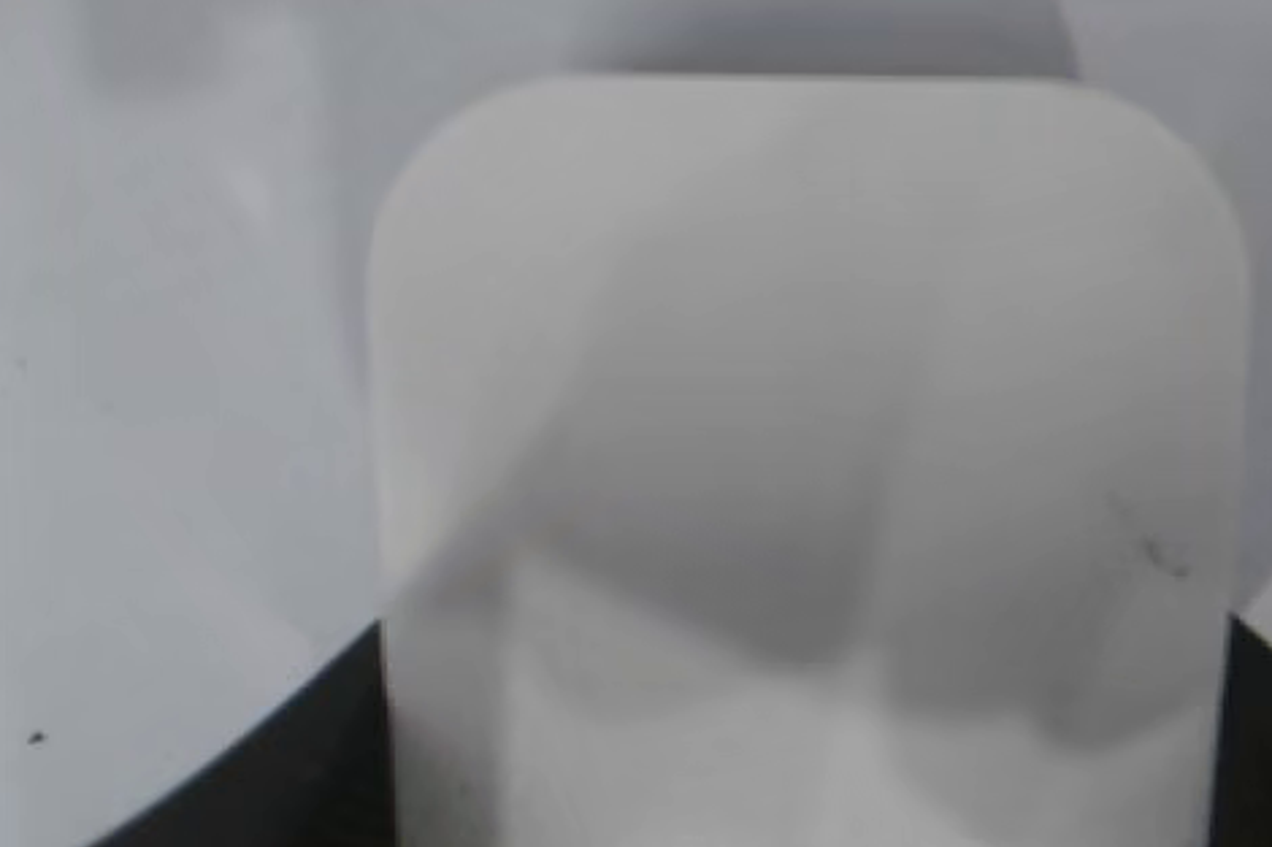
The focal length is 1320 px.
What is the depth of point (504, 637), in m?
0.094
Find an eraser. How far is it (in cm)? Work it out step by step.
Location: (807, 477)
Opposite edges: (391, 585), (1227, 585)
Span in the image = 1227 − 391 = 836 px
Actual span ≈ 5.9 cm
Distance = focal length × actual span ÷ span in the image = 1320 × 5.9 ÷ 836 = 9.3 cm
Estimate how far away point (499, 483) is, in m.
0.092
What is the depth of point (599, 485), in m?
0.092
